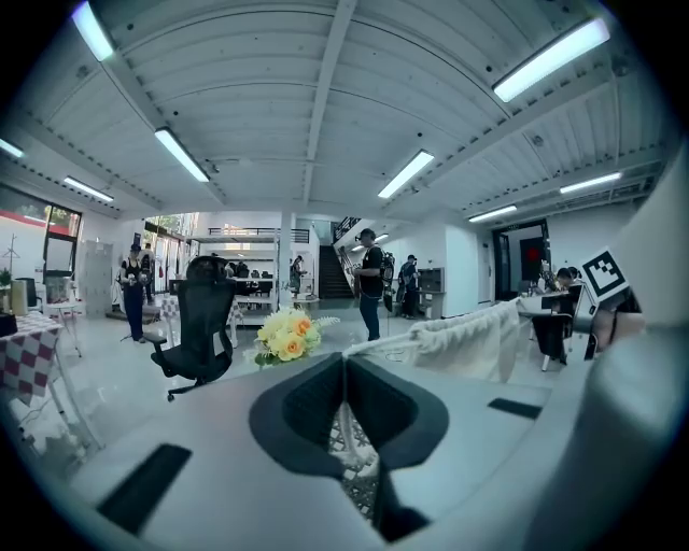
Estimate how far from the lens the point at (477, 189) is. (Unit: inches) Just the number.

101.5

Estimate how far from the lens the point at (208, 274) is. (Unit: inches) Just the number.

33.4

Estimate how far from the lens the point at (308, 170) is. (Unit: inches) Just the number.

87.9

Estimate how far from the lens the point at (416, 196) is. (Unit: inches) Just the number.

125.9

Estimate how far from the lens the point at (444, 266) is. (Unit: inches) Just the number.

142.1

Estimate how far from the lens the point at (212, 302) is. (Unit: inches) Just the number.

35.6

